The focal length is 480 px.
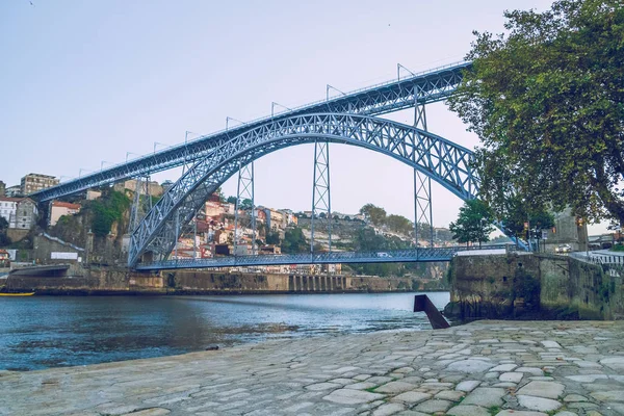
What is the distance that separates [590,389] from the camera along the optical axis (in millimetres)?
4191

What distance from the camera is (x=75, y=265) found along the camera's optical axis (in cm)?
5653

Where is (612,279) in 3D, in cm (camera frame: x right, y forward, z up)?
(864, 1387, -205)

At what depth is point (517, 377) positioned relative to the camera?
15.7ft

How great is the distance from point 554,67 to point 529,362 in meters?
9.69

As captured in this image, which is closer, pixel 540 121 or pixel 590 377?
pixel 590 377

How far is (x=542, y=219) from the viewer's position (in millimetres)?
33094

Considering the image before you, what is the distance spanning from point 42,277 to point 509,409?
60.7 meters

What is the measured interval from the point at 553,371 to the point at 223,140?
53.1 meters

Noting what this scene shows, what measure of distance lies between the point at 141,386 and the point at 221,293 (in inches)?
2684

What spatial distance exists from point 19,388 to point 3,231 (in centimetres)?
7646

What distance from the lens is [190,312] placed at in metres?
34.1

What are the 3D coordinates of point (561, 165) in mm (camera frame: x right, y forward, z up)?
(6468, 12500, 1094)

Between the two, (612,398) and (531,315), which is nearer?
(612,398)

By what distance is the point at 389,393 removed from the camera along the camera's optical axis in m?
4.44

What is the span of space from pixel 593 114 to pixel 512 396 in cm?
987

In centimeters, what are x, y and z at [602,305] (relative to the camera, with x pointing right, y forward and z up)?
(919, 1521, -307)

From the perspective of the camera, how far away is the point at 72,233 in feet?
235

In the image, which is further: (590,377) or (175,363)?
(175,363)

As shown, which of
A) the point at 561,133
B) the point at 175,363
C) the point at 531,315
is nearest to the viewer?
the point at 175,363

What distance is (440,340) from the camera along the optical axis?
25.7 ft

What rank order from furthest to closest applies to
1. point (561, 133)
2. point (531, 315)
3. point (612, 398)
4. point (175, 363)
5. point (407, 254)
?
point (407, 254)
point (531, 315)
point (561, 133)
point (175, 363)
point (612, 398)

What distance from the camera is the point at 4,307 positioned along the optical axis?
3491 cm
